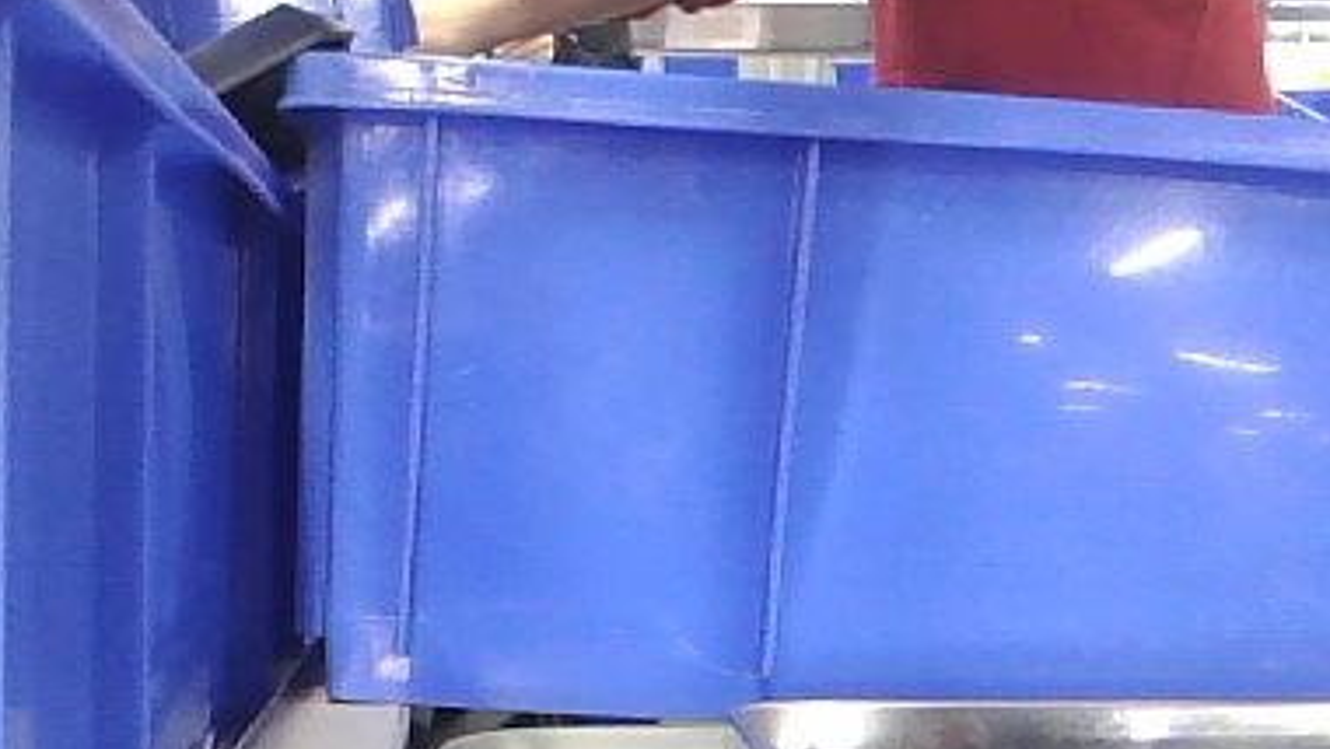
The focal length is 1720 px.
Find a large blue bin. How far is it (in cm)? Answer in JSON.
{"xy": [729, 393], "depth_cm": 47.6}
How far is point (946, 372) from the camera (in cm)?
48.3
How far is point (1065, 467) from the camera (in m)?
0.495
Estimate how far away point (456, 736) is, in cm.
50.9
